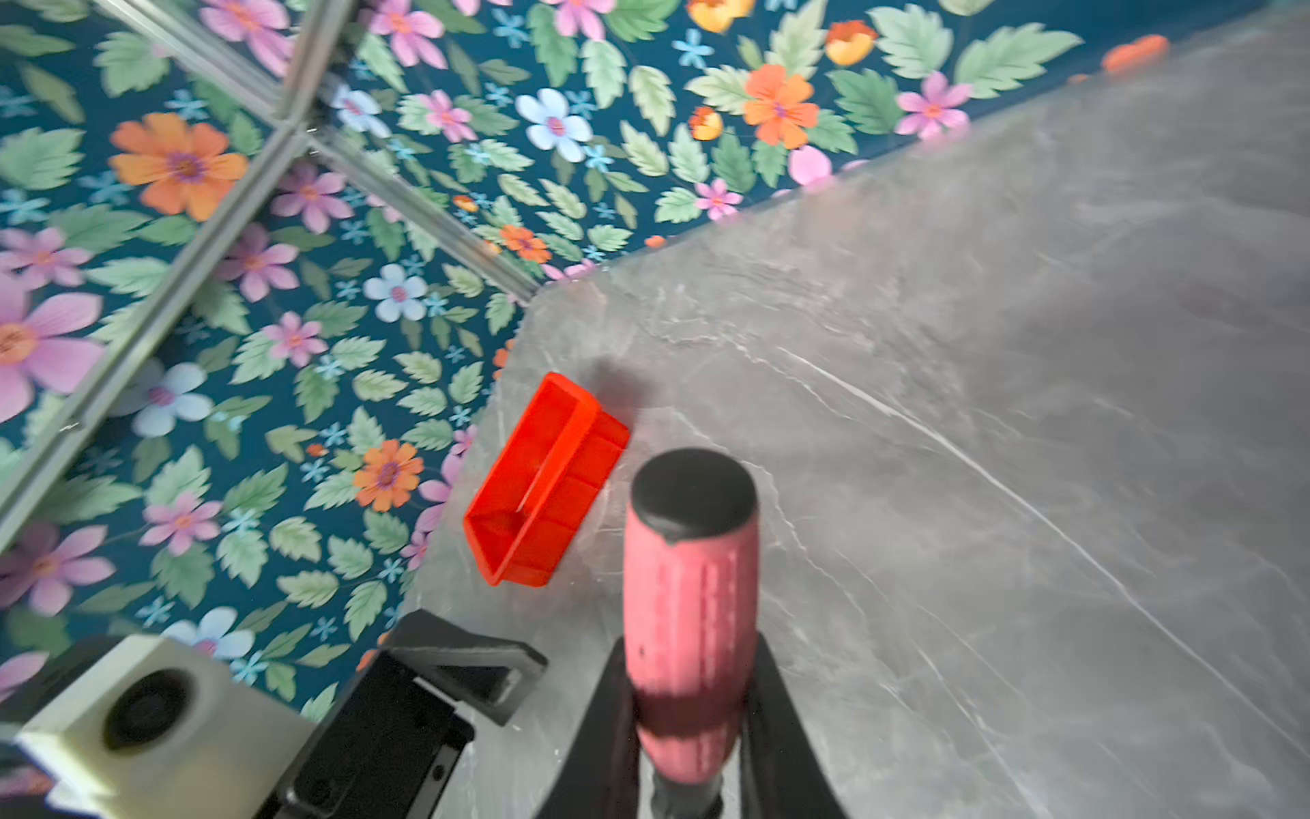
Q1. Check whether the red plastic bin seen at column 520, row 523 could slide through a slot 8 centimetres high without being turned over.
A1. yes

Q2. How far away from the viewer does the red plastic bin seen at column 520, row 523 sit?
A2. 57.3 centimetres

